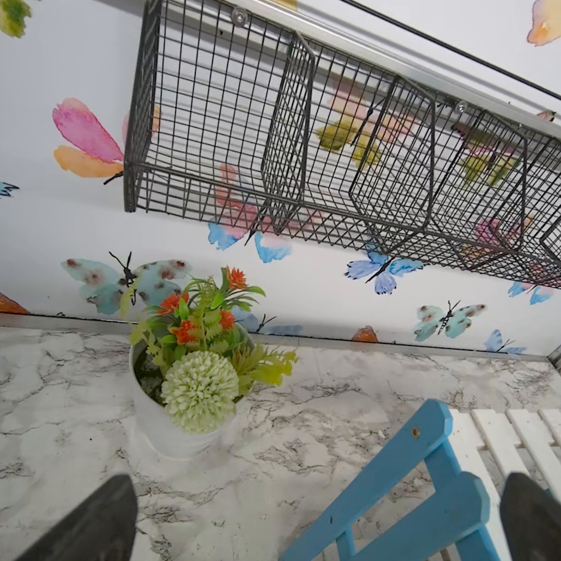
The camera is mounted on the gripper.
the white pot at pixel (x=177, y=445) left or right of hand = left
remaining end effector advance to the white pot = 20.6 cm
